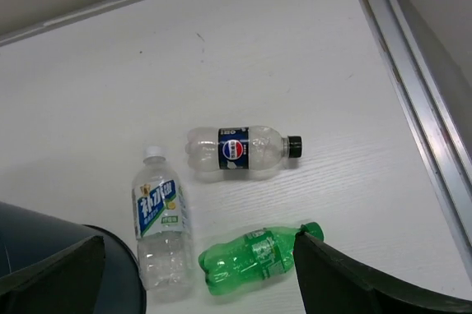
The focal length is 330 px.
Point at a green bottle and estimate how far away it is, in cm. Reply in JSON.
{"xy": [256, 256], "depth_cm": 38.8}
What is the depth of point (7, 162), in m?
0.56
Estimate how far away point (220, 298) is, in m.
0.44
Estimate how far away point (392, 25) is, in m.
0.50
